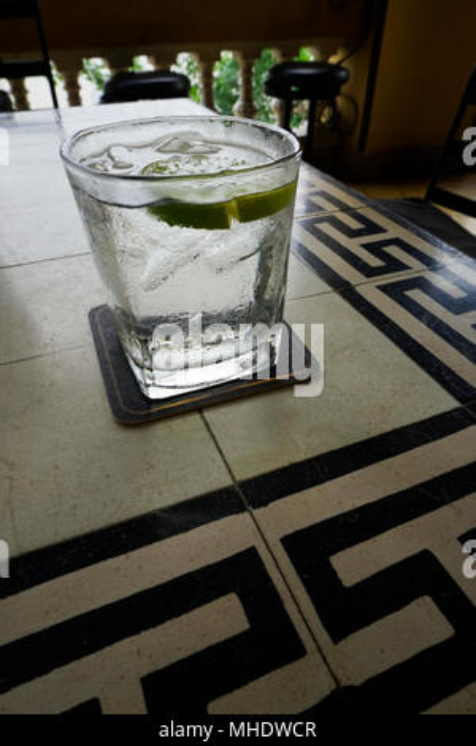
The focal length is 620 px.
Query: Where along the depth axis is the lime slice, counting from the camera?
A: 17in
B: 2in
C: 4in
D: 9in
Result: D
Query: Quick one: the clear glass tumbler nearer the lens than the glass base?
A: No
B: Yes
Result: B
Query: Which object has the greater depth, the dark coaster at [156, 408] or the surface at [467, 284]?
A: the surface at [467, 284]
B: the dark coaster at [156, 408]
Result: A
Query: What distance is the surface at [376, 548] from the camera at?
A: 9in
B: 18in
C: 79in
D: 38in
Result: A
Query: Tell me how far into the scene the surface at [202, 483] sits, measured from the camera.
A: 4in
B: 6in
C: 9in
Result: C
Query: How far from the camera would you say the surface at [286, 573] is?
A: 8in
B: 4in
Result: A
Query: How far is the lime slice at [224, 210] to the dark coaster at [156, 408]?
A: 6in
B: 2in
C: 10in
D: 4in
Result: D
